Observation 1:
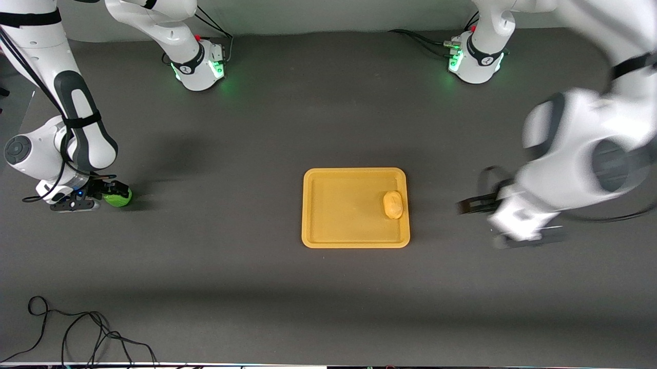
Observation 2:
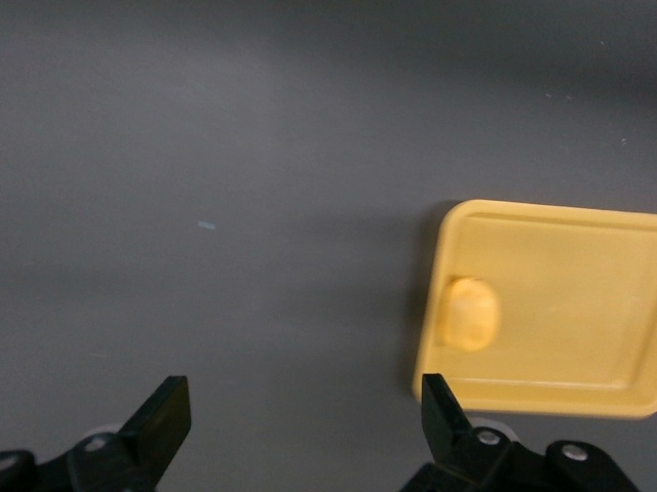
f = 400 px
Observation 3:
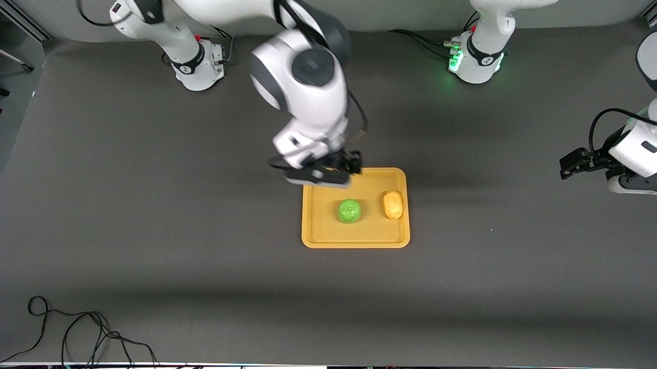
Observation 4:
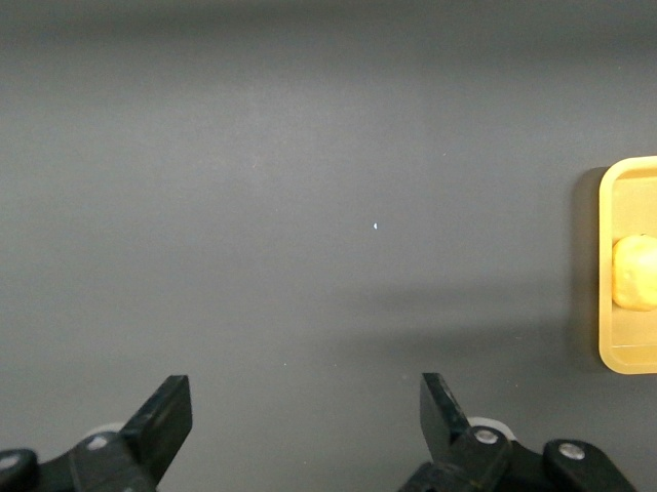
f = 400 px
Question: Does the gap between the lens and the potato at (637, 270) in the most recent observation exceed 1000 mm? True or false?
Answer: False.

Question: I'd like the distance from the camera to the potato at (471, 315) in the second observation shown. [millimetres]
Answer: 444 mm.

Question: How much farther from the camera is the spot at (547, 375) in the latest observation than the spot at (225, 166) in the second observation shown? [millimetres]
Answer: 87 mm.

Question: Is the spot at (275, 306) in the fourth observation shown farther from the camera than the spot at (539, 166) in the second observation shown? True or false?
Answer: True.

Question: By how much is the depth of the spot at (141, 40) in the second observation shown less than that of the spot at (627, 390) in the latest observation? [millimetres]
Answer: 121 mm.

